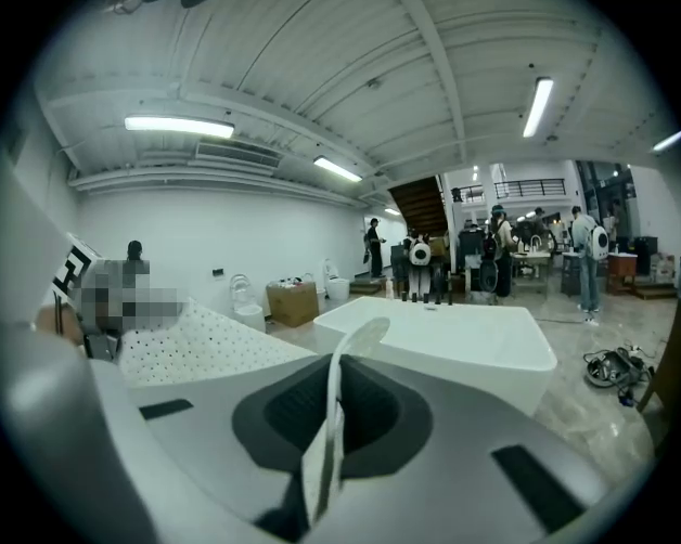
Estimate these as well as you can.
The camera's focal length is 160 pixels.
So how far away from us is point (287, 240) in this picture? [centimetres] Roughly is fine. It's 344 centimeters away.
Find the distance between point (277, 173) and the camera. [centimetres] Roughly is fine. Looks like 297 centimeters.
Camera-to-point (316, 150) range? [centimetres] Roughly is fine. Approximately 247 centimeters.
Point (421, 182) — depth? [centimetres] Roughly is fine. Estimated at 385 centimeters.
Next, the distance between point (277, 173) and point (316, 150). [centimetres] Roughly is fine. Close to 101 centimeters.
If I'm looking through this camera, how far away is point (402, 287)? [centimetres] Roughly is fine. Roughly 386 centimeters.
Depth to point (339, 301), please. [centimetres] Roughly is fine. I'd say 379 centimeters.
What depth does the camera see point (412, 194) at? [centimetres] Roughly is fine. Somewhere near 417 centimeters.
